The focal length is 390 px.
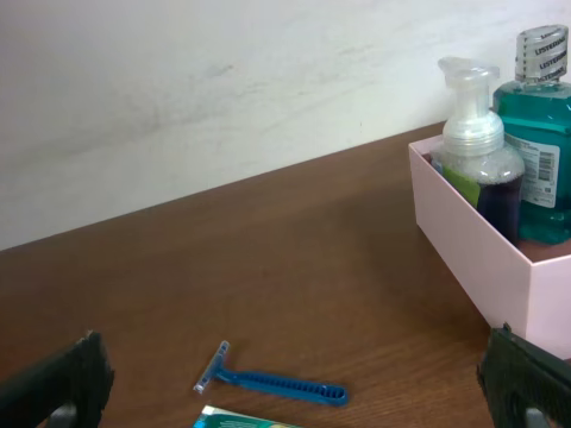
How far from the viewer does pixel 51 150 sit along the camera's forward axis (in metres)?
0.597

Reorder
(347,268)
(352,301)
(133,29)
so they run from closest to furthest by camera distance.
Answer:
(352,301)
(347,268)
(133,29)

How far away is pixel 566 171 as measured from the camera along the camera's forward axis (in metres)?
0.286

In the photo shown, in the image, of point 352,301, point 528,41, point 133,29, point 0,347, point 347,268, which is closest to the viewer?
point 528,41

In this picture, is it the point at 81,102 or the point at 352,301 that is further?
the point at 81,102

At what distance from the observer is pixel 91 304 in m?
0.451

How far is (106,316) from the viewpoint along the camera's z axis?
42.5cm

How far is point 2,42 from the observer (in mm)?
524

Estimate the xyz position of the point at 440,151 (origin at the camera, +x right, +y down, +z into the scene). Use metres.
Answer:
(0.126, -0.050, 0.308)

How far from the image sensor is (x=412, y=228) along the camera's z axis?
1.332ft

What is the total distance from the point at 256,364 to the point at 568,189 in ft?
0.939

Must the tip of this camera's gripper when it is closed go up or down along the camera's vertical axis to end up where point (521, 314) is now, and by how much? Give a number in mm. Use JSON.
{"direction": "down", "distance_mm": 27}

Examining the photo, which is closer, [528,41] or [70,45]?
[528,41]

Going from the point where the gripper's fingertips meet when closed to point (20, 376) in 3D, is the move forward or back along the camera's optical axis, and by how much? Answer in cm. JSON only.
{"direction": "back", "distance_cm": 2.3}

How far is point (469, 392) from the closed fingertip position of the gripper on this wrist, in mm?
207

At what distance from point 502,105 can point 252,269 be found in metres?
0.283

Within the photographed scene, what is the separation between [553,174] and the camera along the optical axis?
0.286 metres

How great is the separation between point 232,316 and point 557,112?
31.4cm

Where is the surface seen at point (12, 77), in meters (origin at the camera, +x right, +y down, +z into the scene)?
(-0.379, -0.189, 0.545)

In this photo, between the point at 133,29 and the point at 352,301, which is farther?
the point at 133,29

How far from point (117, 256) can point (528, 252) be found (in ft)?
1.606

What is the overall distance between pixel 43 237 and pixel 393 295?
23.77 inches

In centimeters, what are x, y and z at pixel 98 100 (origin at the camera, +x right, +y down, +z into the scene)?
(-27.1, -16.5, 56.6)

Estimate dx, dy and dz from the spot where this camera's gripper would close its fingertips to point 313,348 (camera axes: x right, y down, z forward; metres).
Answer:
(0.020, 0.075, 0.215)

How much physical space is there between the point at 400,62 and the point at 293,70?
161mm

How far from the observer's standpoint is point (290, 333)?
331mm

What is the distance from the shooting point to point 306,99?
1.924 feet
